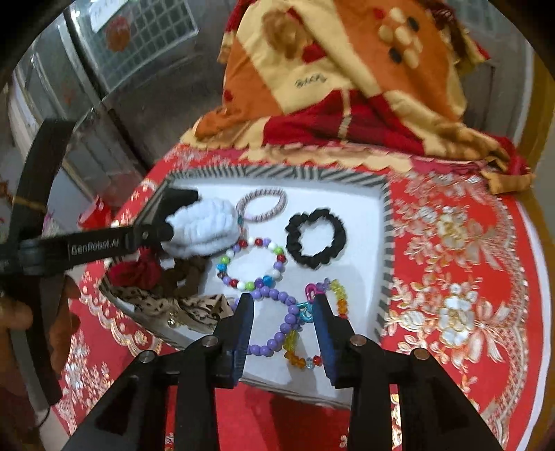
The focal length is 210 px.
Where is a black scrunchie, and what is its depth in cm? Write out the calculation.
Pixel: (293, 246)
Edge pixels: (287, 249), (342, 225)
Size in pixels = √((342 − 287)² + (249 − 225)²) = 60 px
Physical size ≈ 6.3 cm
Distance = focal length × physical size / size in pixels = 210 × 6.3 / 60 = 22.1 cm
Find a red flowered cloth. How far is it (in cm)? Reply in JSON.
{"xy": [457, 254], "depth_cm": 17.8}
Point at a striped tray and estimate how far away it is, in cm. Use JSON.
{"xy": [359, 198], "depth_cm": 24.4}
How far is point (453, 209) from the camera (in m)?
0.208
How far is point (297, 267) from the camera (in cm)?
21.3
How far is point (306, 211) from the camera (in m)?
0.249
